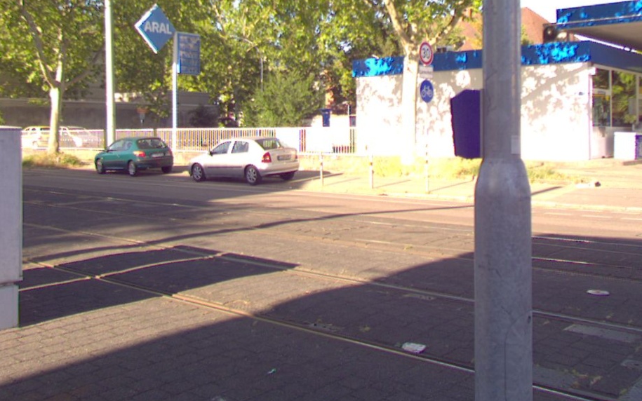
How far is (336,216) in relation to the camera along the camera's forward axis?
37.3 ft

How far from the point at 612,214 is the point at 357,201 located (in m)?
5.24

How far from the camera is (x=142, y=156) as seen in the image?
25351mm

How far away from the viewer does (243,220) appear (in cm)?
1092

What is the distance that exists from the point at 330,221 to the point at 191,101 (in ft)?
159

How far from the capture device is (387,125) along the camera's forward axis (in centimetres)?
2787

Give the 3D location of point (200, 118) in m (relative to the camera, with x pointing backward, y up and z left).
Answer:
(-54.72, 6.30, 9.52)

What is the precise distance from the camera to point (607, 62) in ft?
77.1

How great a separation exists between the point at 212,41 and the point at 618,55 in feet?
134

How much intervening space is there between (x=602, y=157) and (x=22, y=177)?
72.3 ft

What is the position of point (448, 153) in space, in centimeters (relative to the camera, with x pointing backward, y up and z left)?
(-2614, 173, -476)

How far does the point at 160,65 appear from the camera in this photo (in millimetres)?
55230

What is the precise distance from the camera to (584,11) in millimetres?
22173

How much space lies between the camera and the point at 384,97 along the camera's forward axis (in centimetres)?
2784

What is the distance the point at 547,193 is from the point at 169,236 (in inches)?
412

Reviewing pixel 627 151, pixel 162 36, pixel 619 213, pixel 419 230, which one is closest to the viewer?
pixel 419 230

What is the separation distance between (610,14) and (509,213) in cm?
1203

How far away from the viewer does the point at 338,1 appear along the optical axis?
78.9 feet

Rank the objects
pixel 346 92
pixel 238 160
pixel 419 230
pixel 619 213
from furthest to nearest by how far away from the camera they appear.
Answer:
pixel 346 92
pixel 238 160
pixel 619 213
pixel 419 230

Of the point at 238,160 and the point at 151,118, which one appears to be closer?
the point at 238,160

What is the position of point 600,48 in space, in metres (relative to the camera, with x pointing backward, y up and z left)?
(-23.04, 4.93, -9.34)

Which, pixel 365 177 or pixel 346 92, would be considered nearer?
pixel 365 177

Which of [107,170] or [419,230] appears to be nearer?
[419,230]
